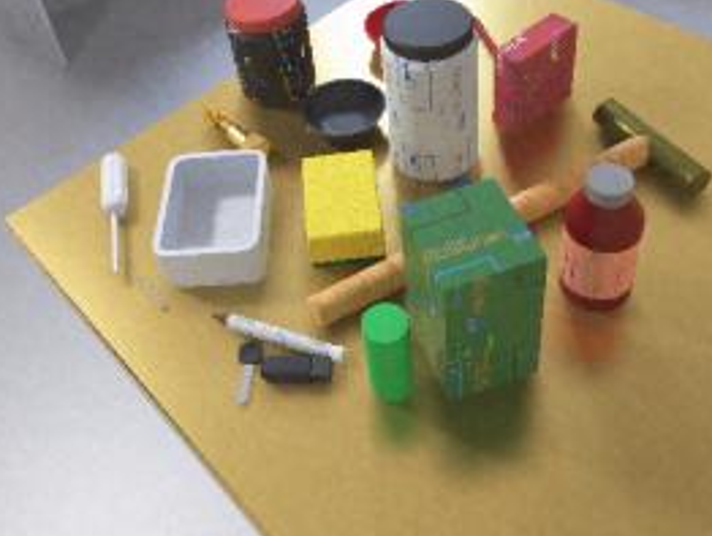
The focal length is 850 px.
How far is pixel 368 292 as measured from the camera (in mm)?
661

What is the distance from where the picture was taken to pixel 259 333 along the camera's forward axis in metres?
0.659

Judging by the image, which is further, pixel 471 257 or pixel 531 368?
pixel 531 368

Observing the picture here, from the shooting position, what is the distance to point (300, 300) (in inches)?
27.03

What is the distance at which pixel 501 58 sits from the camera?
726 mm

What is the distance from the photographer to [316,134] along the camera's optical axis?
31.75 inches

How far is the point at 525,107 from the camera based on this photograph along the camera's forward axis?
2.497ft

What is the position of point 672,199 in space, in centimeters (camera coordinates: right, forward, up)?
(25.8, 71.6, 5.8)

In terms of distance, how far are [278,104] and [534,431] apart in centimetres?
40.5

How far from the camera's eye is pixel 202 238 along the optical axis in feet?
2.407

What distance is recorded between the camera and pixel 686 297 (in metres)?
0.657

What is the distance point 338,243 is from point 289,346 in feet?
0.299

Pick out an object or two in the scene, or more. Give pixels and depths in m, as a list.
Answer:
- cylinder (389, 352): 0.575 m
- box (474, 287): 0.527 m
- marker (283, 338): 0.653 m
- bowl (343, 107): 0.821 m

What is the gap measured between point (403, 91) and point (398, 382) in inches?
9.06

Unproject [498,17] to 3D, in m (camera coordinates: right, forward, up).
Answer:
(0.153, 0.894, 0.268)

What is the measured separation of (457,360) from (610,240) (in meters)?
0.132
